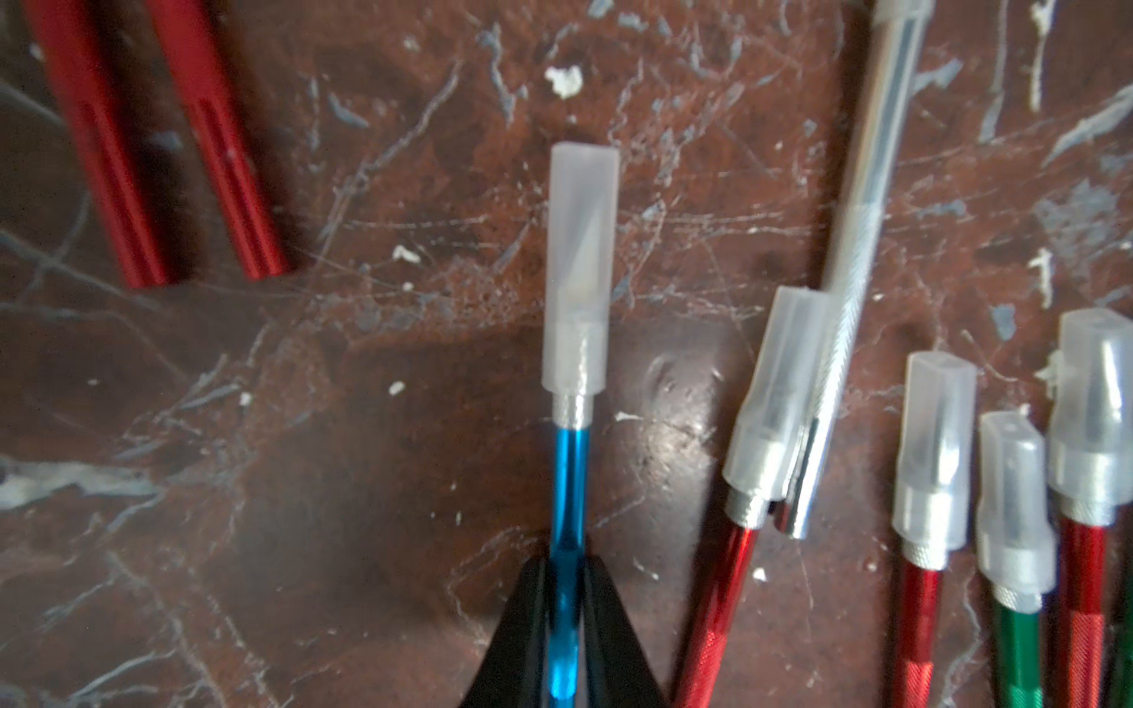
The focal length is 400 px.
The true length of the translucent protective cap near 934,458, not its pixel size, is 1.9 inches.
